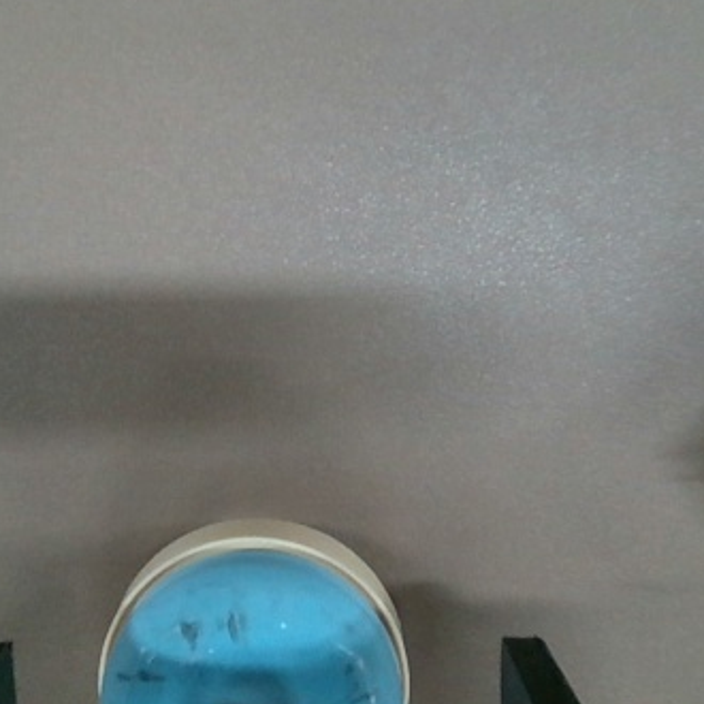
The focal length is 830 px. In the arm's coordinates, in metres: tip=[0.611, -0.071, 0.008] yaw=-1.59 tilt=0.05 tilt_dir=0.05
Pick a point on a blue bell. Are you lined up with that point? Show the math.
Blue bell: pixel (250, 690)
Where the gripper would land: (257, 655)
Gap right in the picture ≈ 0.000 m
Gap up in the picture ≈ 0.003 m
Picture right, in the arm's axes = (cos(yaw), sin(yaw)) = (cos(-1.59), sin(-1.59)) = (-0.019, -1.000)
Picture up, in the arm's axes = (-sin(yaw), cos(yaw)) = (1.000, -0.019)
Move = gap right × picture right + gap up × picture up = 0.000 × (-0.019, -1.000) + 0.003 × (1.000, -0.019) = (0.003, 0.000) m
Goal = tip + move = (0.611, -0.071) + (0.003, 0.000) = (0.614, -0.071) m
Length of the move = √(0.003² + 0.000²) = 0.003 m
Lined up (within 0.02 m)? 0.003 < 0.02, so yes
